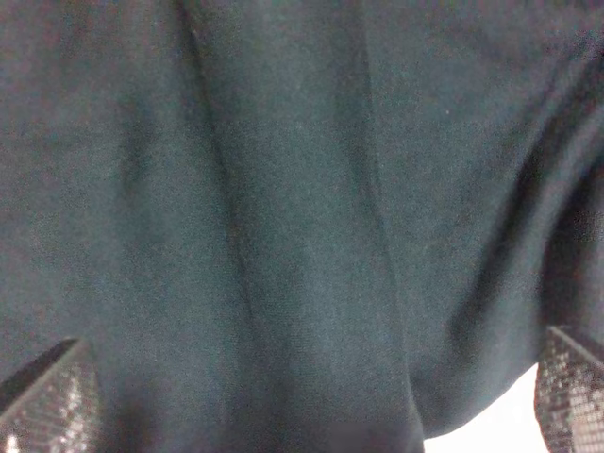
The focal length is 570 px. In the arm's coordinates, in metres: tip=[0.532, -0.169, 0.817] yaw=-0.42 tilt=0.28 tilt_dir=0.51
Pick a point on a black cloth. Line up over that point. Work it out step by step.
Black cloth: pixel (260, 302)
Where the gripper would land: (270, 285)
Offset right in the picture ≈ -0.003 m
Offset up in the picture ≈ -0.006 m
Picture right, in the arm's axes = (cos(yaw), sin(yaw)) = (cos(-0.42), sin(-0.42)) = (0.913, -0.408)
Picture up, in the arm's axes = (-sin(yaw), cos(yaw)) = (0.408, 0.913)
Move = offset right × picture right + offset up × picture up = -0.003 × (0.913, -0.408) + (-0.006) × (0.408, 0.913) = (-0.005, -0.004) m
Goal = tip + move = (0.532, -0.169) + (-0.005, -0.004) = (0.527, -0.173) m
Length of the move = √((-0.005)² + (-0.004)²) = 0.006 m
Lined up before the move (within 0.02 m)? 0.006 < 0.02, so yes
